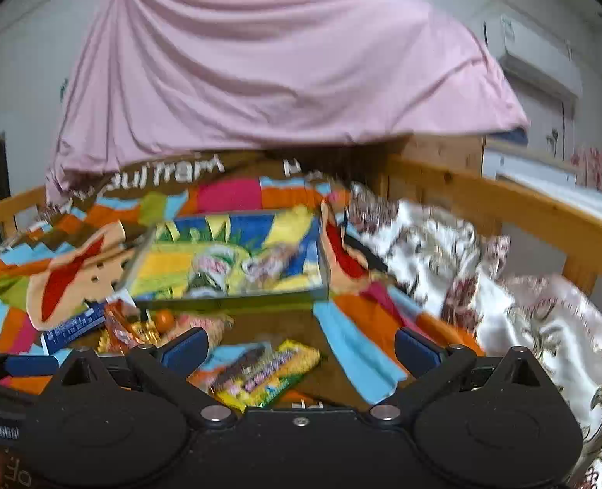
orange ball position in the image:
164,320
white patterned blanket position in the image:
452,256
the tray near 236,297 distance from lens:
390 millimetres
wooden rail (x, y):
491,202
